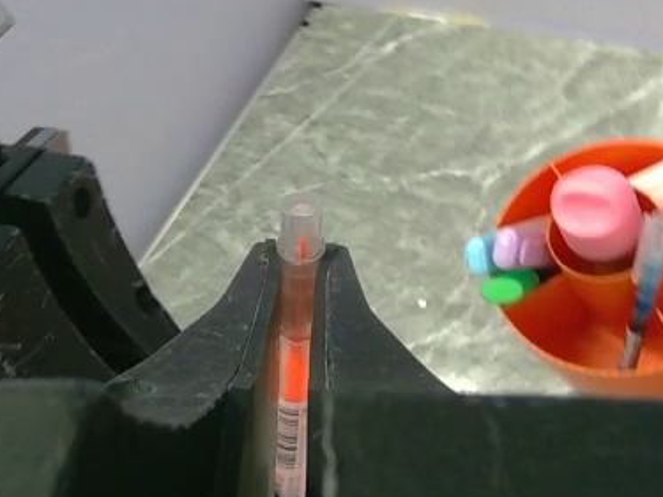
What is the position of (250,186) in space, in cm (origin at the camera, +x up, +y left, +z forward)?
(6.6, 8.6, 73.0)

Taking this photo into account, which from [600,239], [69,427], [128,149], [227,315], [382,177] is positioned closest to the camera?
[69,427]

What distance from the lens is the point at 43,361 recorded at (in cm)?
15.0

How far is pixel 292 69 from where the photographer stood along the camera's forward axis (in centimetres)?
78.0

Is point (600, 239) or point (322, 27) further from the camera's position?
point (322, 27)

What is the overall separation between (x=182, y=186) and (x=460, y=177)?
1.197ft

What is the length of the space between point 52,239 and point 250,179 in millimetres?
582

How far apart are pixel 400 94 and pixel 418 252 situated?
17.9 centimetres

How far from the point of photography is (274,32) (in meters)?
0.84

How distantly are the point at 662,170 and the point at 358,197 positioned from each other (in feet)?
0.96

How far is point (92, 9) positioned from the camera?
2.218 ft

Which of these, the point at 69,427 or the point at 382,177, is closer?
the point at 69,427

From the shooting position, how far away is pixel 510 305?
0.42 meters

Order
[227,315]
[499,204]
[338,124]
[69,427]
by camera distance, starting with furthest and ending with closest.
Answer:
[338,124], [499,204], [227,315], [69,427]

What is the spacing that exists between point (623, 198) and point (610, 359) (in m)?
0.14

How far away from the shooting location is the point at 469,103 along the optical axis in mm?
630

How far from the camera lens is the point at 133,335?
0.570 ft

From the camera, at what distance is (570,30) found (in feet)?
2.00

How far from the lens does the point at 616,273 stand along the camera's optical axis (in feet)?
1.25

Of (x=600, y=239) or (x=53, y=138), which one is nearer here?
(x=53, y=138)

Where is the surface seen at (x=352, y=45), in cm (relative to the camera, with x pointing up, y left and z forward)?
(22.4, -2.3, 74.9)

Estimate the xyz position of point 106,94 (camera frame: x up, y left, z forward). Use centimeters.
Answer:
(16.2, 23.7, 71.8)

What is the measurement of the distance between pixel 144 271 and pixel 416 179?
318 mm
